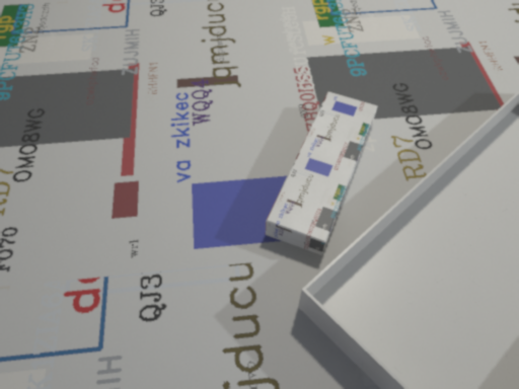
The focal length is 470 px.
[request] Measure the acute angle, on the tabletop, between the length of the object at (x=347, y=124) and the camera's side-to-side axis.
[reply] 67°
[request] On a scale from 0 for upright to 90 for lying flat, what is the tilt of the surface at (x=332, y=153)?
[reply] 90°
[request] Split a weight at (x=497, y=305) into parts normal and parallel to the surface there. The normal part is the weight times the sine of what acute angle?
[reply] 90°
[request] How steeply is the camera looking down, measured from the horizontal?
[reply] 56°
